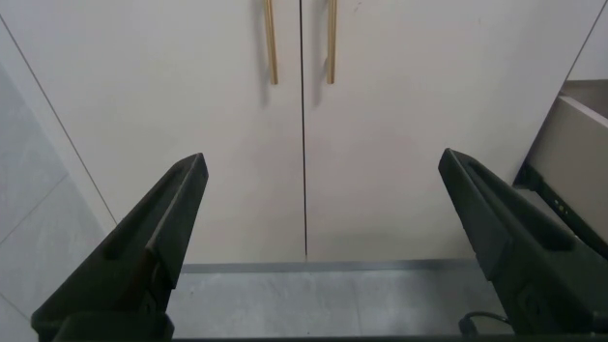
Q: how far apart the spot at column 222, row 133 and the spot at column 184, row 286
Measure in cm. Round it.
A: The 3D distance between the spot at column 222, row 133 and the spot at column 184, row 286 comes to 54 centimeters.
Q: What distance is the spot at column 193, row 112 from the camera at, in cm? Round it.
A: The spot at column 193, row 112 sits 50 centimeters from the camera.
Q: Could you check which is nearer to the camera, the spot at column 222, row 133 or the spot at column 184, row 286?
A: Looking at the spot at column 222, row 133 and the spot at column 184, row 286, the camera sits closer to the spot at column 222, row 133.
Q: At what distance from the camera does the spot at column 261, row 22 appear, in cm? Round it.
A: From the look of it, the spot at column 261, row 22 is 42 centimeters from the camera.
Q: Given the spot at column 51, row 134 and the spot at column 475, row 40, return the one closer to the camera.
A: Measured from the camera, the closer of the spot at column 51, row 134 and the spot at column 475, row 40 is the spot at column 475, row 40.
